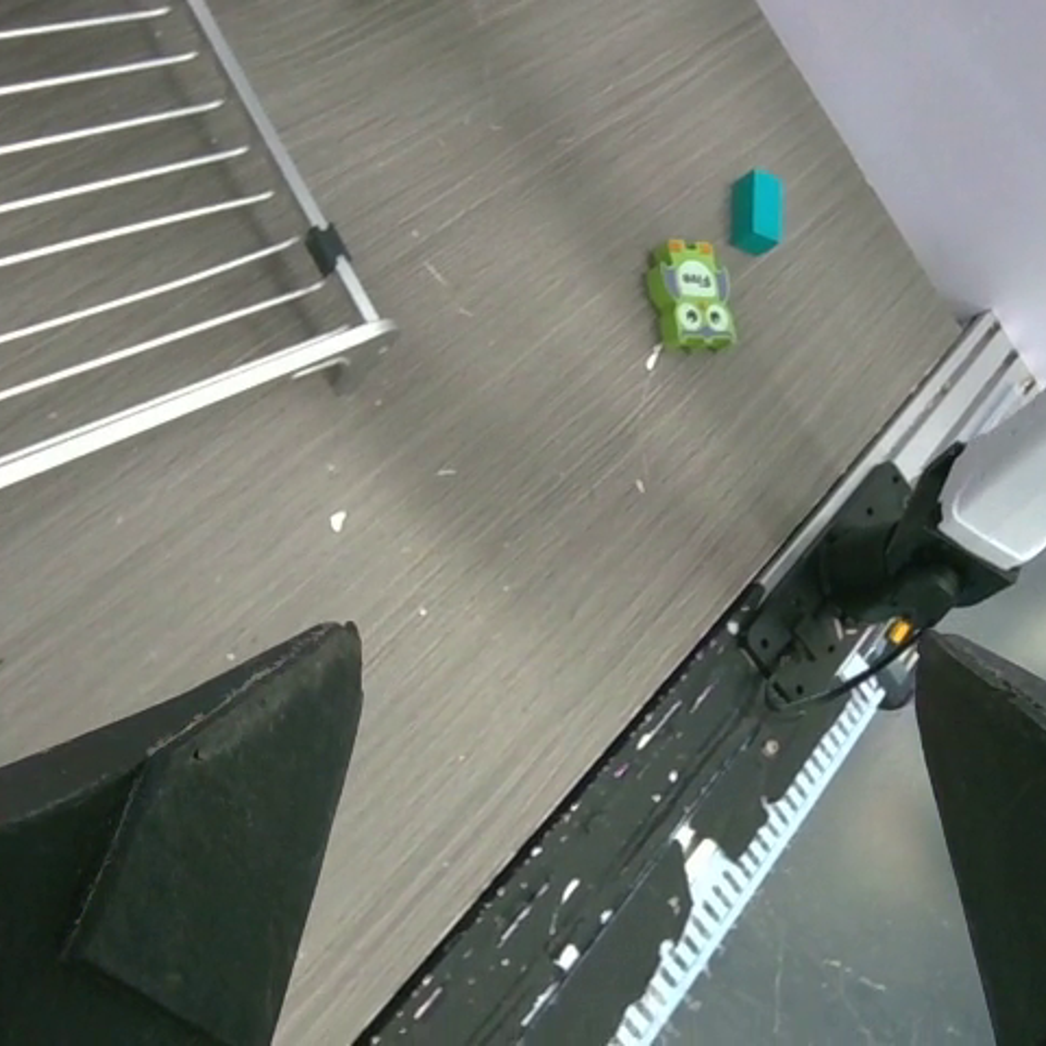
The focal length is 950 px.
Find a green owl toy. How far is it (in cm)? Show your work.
Position in the image: (687, 282)
Edges: (682, 243), (697, 349)
Apparent size = sqrt((697 - 682)**2 + (349 - 243)**2) = 107 px
Actual size ~ 7.0 cm
Depth = focal length * actual size / apparent size = 950 * 7.0 / 107 = 62.1 cm
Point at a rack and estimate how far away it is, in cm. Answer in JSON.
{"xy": [38, 260], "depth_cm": 42.1}
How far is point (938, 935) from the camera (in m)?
0.648
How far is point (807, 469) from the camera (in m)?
0.662
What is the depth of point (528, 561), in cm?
53.0
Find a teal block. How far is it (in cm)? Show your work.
Position in the image: (757, 201)
Edges: (756, 168), (756, 253)
Apparent size = 253 - 168 = 85 px
Actual size ~ 5.9 cm
Depth = focal length * actual size / apparent size = 950 * 5.9 / 85 = 65.9 cm
